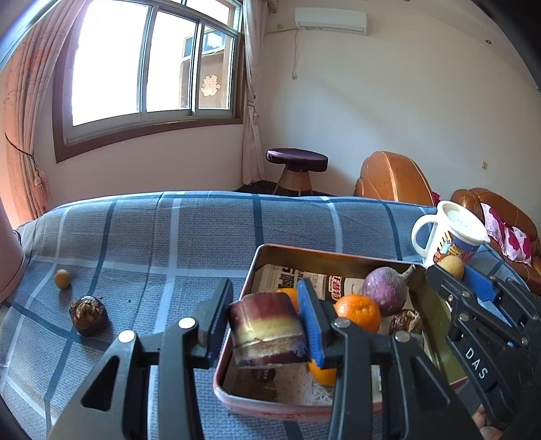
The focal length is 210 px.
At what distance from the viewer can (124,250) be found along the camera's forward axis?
0.217 m

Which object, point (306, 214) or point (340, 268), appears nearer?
point (340, 268)

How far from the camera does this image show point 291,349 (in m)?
0.076

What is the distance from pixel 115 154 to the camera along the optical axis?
0.873 metres

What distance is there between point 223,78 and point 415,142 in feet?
7.124

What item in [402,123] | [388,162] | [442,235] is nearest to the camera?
[442,235]

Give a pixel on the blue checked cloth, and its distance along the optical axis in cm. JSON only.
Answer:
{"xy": [152, 237], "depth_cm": 23.1}

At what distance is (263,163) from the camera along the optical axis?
2357mm

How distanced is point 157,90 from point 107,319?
1520 mm

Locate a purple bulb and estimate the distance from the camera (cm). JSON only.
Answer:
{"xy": [385, 291], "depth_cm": 16.2}

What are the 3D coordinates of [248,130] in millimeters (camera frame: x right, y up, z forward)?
(-171, 1090, 2043)

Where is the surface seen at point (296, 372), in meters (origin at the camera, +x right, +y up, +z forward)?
(0.025, -0.110, 0.135)

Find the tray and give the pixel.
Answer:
(233, 394)

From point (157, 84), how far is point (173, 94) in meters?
0.187

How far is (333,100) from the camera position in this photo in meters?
1.840

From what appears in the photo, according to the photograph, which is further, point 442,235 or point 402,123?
point 402,123

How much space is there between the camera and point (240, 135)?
6.735 ft

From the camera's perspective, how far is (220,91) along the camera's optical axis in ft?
5.535

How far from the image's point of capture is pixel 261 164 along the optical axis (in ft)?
7.532

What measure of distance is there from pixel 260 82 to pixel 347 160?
1371 millimetres
